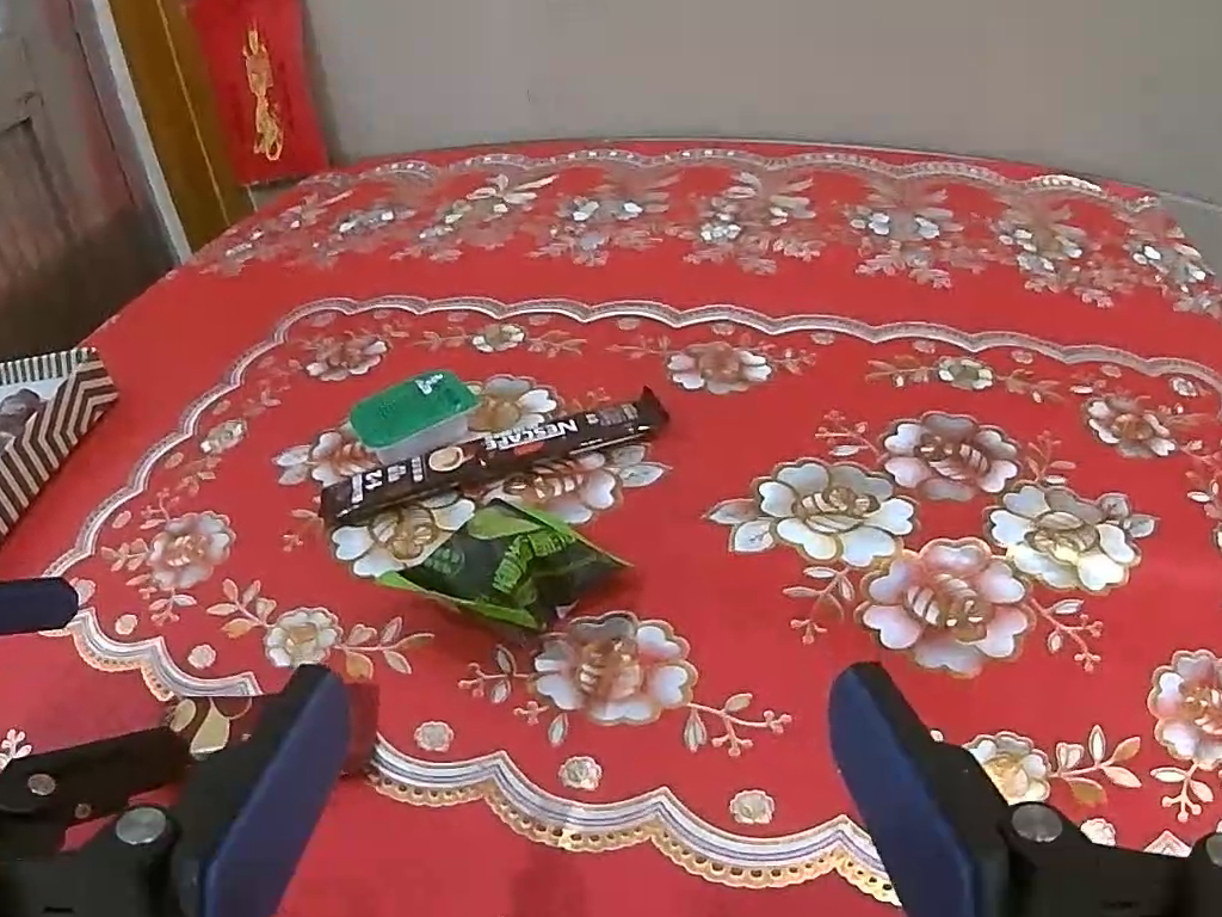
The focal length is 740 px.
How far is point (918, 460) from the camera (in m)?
0.27
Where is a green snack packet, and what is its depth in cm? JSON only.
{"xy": [514, 562], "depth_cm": 22.0}
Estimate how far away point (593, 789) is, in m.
0.19
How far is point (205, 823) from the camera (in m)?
0.07
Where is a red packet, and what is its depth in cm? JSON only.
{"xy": [250, 24], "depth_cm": 64.5}
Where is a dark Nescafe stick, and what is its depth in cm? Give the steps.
Position in the image: (501, 455)
Endpoints: (320, 507), (663, 409)
Size in pixels = sqrt((663 - 320)^2 + (507 - 409)^2) = 357 px
Physical size: about 14.9 cm
Distance = focal length * physical size / size in pixels = 740 * 14.9 / 357 = 30.9 cm
